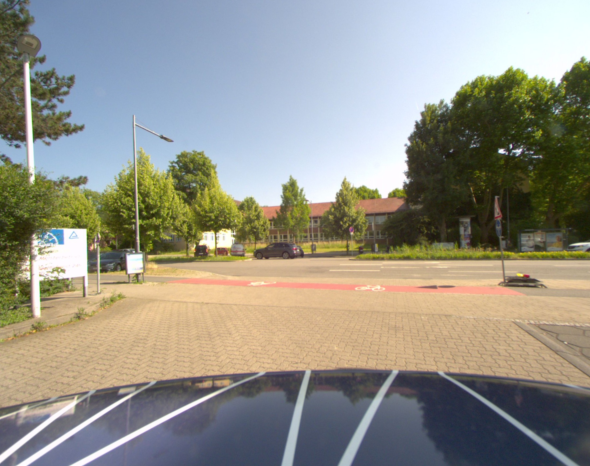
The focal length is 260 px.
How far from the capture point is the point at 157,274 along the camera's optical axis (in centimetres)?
1644

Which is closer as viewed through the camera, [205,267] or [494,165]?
[205,267]

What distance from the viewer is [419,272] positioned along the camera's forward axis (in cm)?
1348

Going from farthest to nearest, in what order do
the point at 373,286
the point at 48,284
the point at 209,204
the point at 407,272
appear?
the point at 209,204, the point at 407,272, the point at 373,286, the point at 48,284

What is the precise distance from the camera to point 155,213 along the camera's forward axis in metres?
18.5

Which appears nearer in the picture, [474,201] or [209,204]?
[209,204]

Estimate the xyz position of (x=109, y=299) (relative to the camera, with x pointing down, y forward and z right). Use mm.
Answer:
(1958, 7858, -5455)

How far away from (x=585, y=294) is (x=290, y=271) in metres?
12.9

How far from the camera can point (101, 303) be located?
735 centimetres

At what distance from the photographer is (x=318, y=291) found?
349 inches

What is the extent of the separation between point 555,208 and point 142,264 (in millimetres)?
44059

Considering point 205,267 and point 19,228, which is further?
point 205,267

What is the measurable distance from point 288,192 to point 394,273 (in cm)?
3795

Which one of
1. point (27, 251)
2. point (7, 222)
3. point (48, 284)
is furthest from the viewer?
point (48, 284)

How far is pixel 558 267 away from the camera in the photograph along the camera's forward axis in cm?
1345

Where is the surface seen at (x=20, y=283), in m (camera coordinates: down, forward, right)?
(1.00, 5.29, -5.31)

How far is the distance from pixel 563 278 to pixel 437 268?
5.36m

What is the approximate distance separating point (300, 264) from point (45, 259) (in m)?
15.4

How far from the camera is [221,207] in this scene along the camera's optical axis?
85.4 feet

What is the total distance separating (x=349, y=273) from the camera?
14.3m

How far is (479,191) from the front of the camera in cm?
3740

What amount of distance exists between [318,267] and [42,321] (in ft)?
45.3

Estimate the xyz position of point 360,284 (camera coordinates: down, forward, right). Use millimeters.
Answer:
(2123, 10328, 2688)
